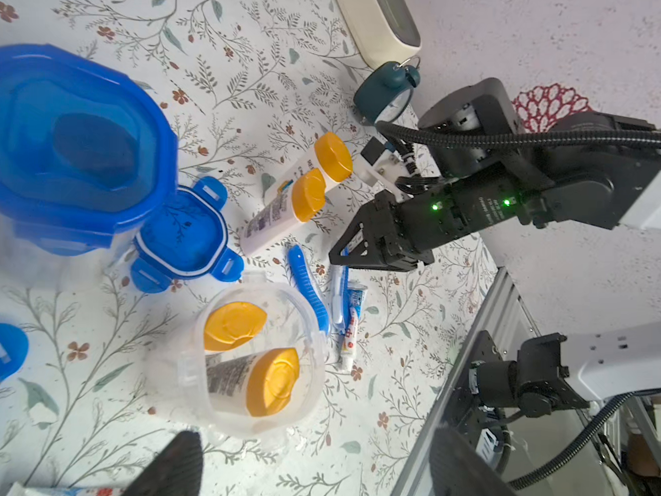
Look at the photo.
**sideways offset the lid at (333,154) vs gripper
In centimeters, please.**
right: 0.7

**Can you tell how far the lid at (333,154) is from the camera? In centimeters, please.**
30.5

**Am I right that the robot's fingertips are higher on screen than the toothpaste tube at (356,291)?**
no

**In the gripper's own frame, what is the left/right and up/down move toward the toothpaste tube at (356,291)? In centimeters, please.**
right: 3.8; down: 13.5

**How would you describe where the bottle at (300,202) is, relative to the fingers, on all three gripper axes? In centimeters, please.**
left: 2.1; up: 0.2; forward: 20.0

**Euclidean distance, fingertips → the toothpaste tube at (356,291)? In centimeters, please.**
32.1

